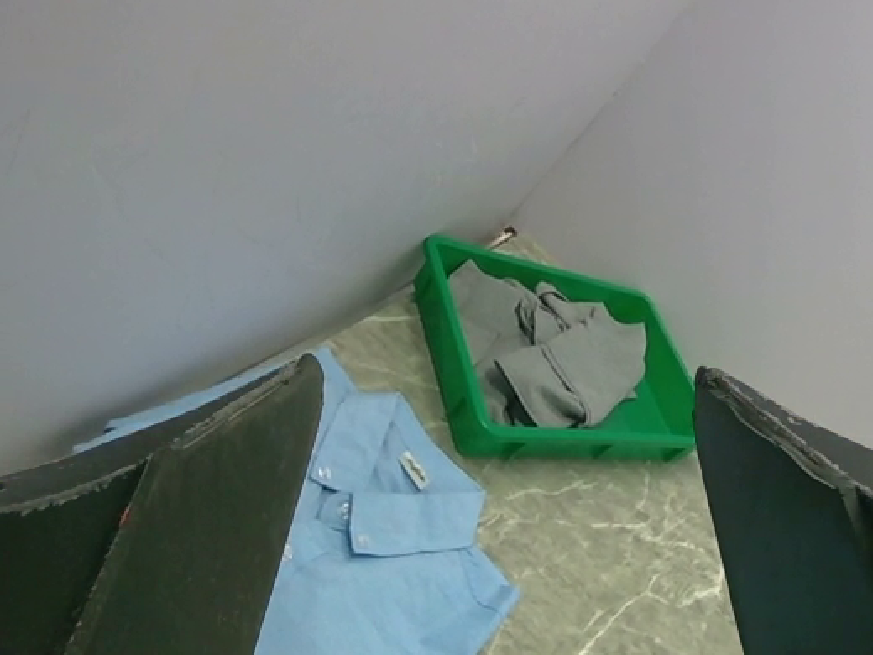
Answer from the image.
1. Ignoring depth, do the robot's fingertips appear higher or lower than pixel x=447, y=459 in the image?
In the image, the robot's fingertips appear higher than pixel x=447, y=459.
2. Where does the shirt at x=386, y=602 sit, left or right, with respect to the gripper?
Hmm, left.
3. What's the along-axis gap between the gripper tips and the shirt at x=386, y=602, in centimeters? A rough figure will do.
5 centimeters from the fingertips.
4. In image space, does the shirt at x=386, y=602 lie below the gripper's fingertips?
Yes.
